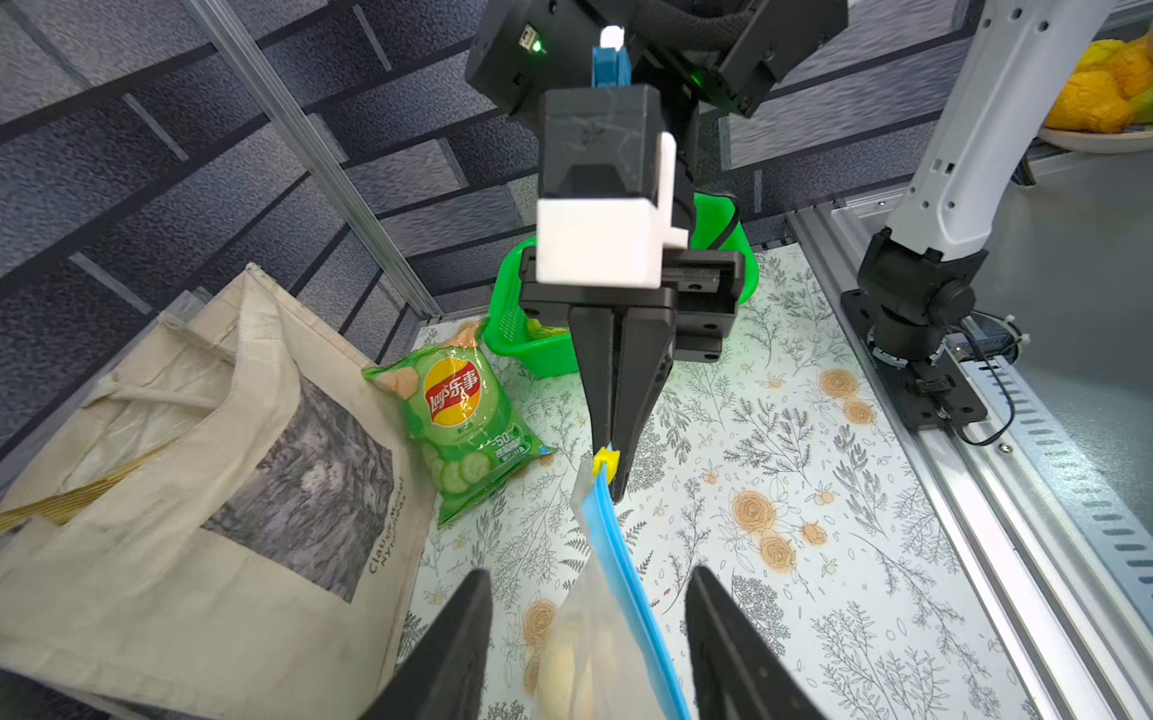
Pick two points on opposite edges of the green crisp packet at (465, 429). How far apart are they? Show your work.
True size ≈ 18.5 cm
Opposite edges: (424, 347), (495, 489)
Size in the image = √((495 - 424)² + (489 - 347)²) = 159 px
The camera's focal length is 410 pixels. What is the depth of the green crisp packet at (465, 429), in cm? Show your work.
Depth = focal length × true size / size in the image = 410 × 18.5 / 159 = 47.7 cm
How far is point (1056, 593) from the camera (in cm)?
30.9
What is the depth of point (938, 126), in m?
0.330
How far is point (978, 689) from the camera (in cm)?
28.9
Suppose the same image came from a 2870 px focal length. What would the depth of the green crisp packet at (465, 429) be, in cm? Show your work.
Depth = focal length × true size / size in the image = 2870 × 18.5 / 159 = 333.9 cm
